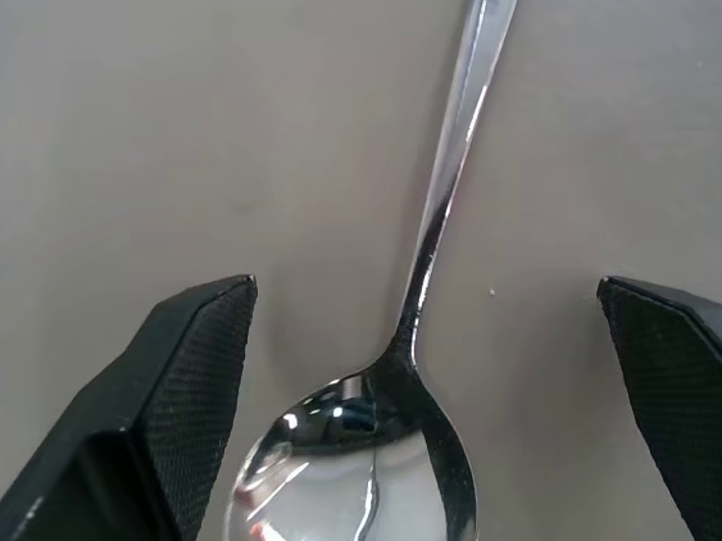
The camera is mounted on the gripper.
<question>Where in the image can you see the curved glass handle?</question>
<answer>no curved glass handle visible</answer>
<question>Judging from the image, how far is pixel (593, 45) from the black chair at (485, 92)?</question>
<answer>can't see any black chair</answer>
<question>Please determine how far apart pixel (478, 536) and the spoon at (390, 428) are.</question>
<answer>2.7cm</answer>
